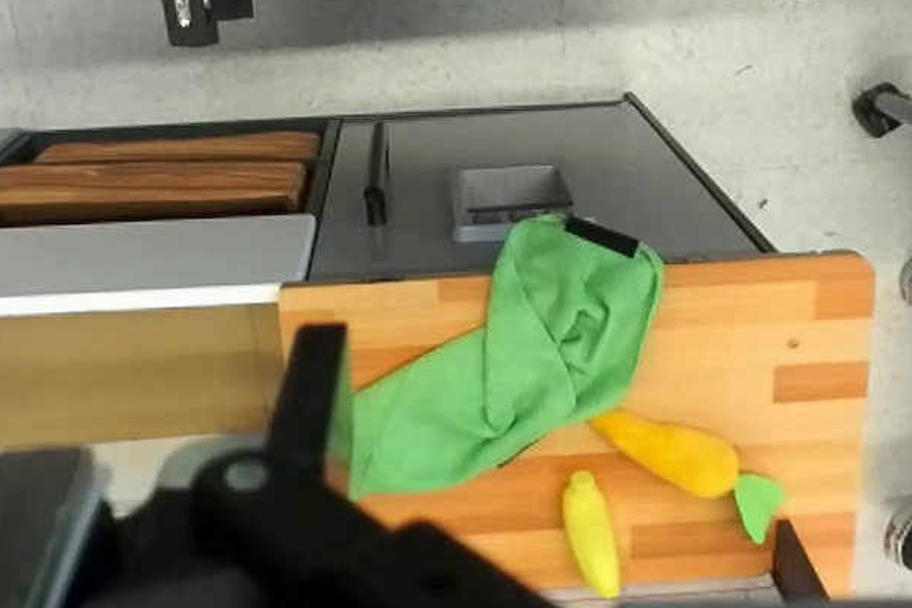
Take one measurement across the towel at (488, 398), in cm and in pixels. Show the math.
Actual size ≈ 21.3 cm
Edge pixels: (402, 491), (623, 254)
Size in the image = √((623 − 402)² + (491 − 254)²) = 324 px
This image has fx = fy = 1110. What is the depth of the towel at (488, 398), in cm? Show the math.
Depth = focal length × actual size / size in the image = 1110 × 21.3 / 324 = 73.0 cm
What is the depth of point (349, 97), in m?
1.249
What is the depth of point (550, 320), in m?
0.703
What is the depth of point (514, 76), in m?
1.247
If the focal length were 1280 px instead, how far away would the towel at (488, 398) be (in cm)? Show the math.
Depth = focal length × actual size / size in the image = 1280 × 21.3 / 324 = 84.1 cm
